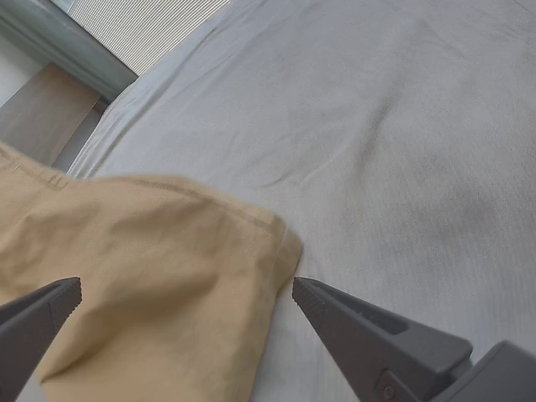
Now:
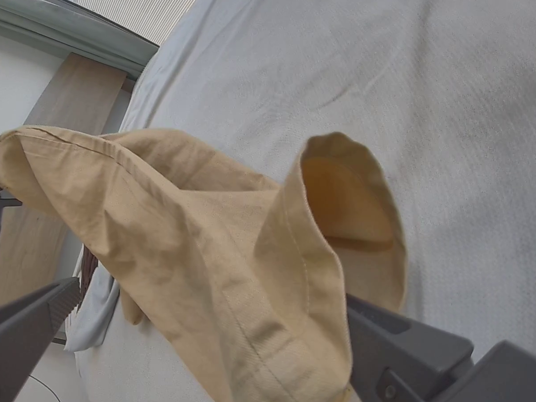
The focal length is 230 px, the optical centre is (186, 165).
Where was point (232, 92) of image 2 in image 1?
[187, 147]
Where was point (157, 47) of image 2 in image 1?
[136, 77]
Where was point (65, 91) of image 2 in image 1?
[36, 99]
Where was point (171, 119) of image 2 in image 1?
[129, 154]
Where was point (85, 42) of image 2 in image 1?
[68, 55]
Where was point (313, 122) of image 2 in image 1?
[250, 199]
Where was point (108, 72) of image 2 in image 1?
[83, 90]
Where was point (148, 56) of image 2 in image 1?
[125, 84]
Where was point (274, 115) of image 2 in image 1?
[218, 183]
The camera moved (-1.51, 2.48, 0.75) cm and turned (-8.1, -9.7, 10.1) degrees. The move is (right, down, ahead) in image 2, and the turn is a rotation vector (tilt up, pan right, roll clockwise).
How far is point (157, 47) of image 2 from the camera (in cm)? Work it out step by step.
In image 1: (136, 77)
Lens distortion: too large to triangulate
Estimated depth ≈ 126.6 cm
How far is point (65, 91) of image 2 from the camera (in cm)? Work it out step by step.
In image 1: (36, 99)
Lens distortion: too large to triangulate
Estimated depth ≈ 116.8 cm
